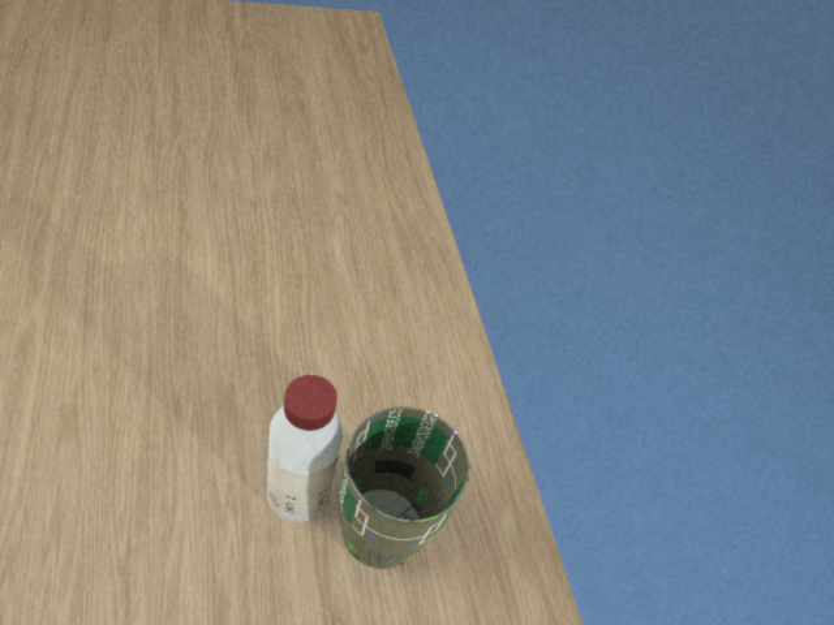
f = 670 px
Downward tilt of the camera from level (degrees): 50
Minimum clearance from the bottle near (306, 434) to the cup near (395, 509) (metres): 0.006
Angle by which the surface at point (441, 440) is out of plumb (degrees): 1
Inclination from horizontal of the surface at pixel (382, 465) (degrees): 84
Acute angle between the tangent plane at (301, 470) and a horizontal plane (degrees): 90
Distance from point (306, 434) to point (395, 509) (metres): 0.133
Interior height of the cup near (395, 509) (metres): 0.106
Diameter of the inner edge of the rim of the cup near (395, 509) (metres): 0.072
